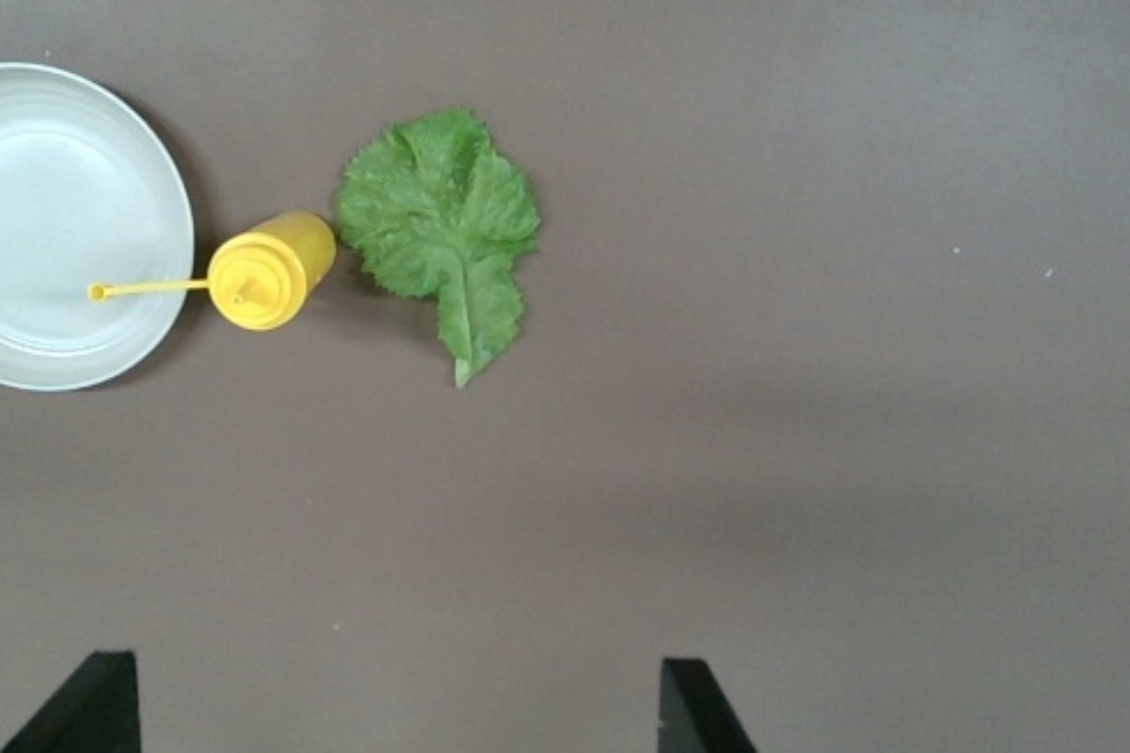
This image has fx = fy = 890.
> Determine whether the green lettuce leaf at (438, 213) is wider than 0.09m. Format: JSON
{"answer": true}
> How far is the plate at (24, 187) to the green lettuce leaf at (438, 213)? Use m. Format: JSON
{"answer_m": 0.258}
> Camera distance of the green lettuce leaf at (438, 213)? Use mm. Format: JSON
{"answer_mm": 551}
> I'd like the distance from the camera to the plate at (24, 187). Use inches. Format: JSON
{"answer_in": 21.6}
